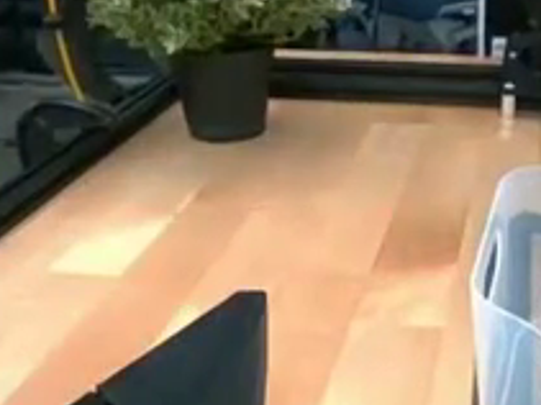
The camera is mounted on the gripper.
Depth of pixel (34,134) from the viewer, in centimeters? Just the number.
70.2
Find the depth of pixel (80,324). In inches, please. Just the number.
17.8
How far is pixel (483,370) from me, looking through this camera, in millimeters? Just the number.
311
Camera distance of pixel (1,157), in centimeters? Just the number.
333.6
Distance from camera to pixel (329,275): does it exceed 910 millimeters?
no
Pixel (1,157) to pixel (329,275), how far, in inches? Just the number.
120.4
